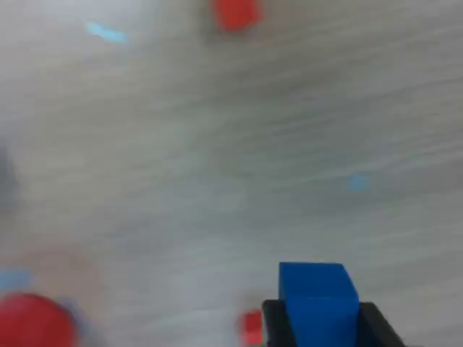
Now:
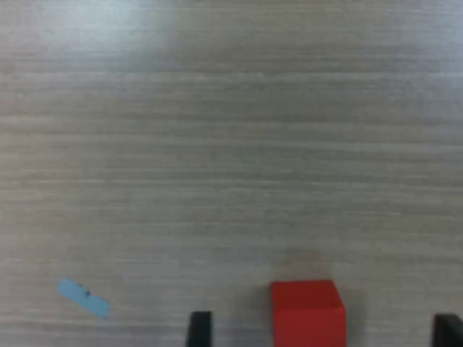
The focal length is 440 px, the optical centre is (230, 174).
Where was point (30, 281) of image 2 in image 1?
[78, 33]
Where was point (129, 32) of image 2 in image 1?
out of view
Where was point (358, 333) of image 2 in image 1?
[280, 12]
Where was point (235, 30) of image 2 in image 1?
out of view
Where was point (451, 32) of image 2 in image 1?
out of view
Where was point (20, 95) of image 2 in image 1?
out of view
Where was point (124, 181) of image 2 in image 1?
out of view
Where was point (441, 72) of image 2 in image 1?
out of view
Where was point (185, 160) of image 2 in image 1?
out of view
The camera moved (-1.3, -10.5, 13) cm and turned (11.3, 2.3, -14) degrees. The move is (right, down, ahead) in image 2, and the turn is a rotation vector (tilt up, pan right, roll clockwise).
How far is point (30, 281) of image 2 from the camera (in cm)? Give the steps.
In image 1: (78, 33)
Lens distortion: small
Corrected for the turn = (78, 33) rotated by (-11.3, -2.3, 14) degrees = (93, 89)
Parallax in y = 89 - 281 = -192 px
Pixels from centre = 89 - 174 = -85 px
Depth = (focal length · move down - pixels from centre · move ahead) / parallax = (440 · (-10.5) - (-85) · 13) / (-192) = (-4620 - (-1105)) / (-192) = -3515 / (-192) = 18.3 cm
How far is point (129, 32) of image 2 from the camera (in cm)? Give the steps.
In image 1: out of view, so can't triangulate
Depth by eye ≈ 16.7 cm
